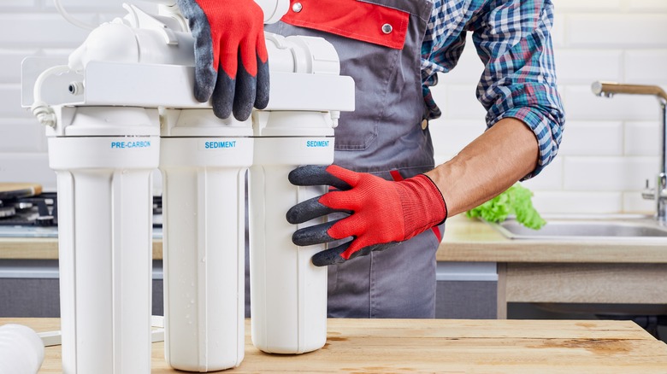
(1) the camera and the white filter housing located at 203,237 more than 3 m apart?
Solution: Nope
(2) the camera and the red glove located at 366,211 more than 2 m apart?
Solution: Nope
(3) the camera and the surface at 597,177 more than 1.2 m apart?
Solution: Yep
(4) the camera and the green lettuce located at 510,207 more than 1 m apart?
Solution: Yep
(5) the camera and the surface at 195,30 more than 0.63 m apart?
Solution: Yep
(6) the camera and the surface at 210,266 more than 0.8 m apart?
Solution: Yep
